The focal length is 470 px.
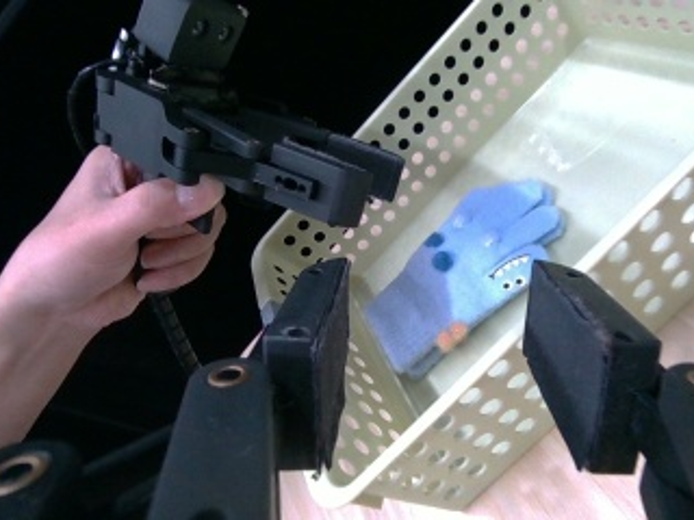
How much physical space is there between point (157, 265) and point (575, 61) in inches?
12.17

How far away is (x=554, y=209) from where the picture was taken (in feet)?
0.848

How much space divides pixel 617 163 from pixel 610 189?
0.72 inches

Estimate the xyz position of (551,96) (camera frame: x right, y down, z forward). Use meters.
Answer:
(0.147, -0.118, 0.325)

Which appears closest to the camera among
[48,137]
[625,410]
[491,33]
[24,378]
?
[625,410]

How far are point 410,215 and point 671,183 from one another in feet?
0.758

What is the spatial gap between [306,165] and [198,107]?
0.223ft

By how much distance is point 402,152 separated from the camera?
0.339m

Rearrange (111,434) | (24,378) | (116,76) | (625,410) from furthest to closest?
(111,434) → (24,378) → (116,76) → (625,410)

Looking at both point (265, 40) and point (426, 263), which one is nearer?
point (426, 263)

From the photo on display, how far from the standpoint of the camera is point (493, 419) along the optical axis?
185 mm

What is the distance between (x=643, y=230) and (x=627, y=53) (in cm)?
20.2

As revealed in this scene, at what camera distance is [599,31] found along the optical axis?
308 millimetres

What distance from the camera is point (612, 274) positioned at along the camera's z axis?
16.2cm

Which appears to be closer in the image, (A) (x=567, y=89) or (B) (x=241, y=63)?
(A) (x=567, y=89)

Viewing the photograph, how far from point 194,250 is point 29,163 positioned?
61.0 centimetres

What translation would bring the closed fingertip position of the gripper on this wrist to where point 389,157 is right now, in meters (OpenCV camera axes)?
(0.002, -0.057, 0.120)

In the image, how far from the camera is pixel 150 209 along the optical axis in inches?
8.21

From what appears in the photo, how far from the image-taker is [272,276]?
32.2cm

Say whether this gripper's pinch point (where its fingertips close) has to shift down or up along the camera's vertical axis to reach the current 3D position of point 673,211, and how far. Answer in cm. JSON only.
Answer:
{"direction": "up", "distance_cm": 2.4}

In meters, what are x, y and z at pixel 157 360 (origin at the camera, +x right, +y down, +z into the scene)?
(-0.473, 0.254, 1.232)

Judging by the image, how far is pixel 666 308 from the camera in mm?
189

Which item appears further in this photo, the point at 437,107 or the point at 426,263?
the point at 437,107

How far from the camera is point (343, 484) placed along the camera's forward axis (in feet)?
0.627

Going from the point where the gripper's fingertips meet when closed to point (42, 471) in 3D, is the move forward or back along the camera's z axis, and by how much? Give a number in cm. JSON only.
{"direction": "back", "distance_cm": 5.2}

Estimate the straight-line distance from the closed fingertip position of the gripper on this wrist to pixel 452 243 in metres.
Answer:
0.181

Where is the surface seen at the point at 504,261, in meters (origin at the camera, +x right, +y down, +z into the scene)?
(0.088, 0.001, 0.257)
